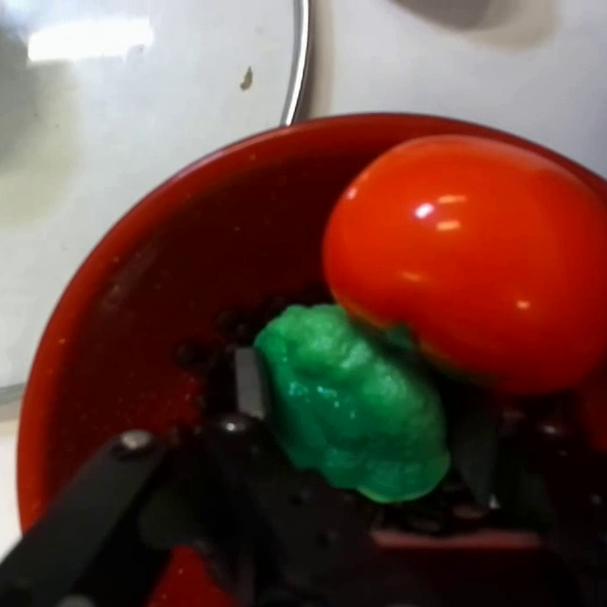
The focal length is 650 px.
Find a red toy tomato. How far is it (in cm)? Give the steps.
Pixel: (475, 245)
Edges: (426, 354), (544, 157)
Span in the image = √((544 − 426)² + (354 − 157)²) = 230 px
Actual span ≈ 4.5 cm
Depth = focal length × actual span ÷ span in the image = 650 × 4.5 ÷ 230 = 12.7 cm
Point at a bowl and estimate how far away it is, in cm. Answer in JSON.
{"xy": [213, 248], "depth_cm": 16.9}
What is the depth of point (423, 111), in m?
0.196
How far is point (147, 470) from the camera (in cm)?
10.9
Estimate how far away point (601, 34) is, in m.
0.187
